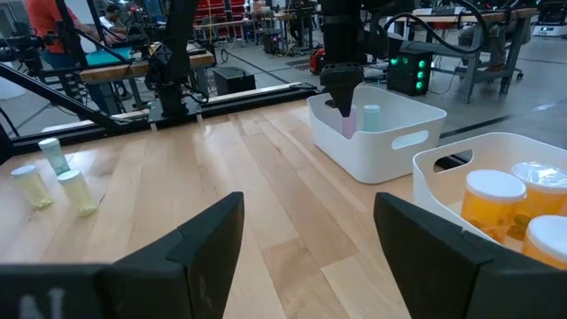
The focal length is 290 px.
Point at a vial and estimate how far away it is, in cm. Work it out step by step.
Position in the image: (27, 176)
Edge pixels: (21, 166), (42, 208)
Apparent span = √((42 - 21)² + (208 - 166)²) = 47 px
True span ≈ 6.7 cm
Distance from the camera = focal length × true span / apparent span = 290 × 6.7 / 47 = 41.3 cm
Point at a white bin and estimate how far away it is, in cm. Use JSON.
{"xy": [373, 155], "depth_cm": 37.1}
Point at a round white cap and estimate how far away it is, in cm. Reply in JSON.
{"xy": [547, 226], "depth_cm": 21.6}
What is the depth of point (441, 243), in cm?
6.7
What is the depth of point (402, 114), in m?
0.472
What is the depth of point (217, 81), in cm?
216.4
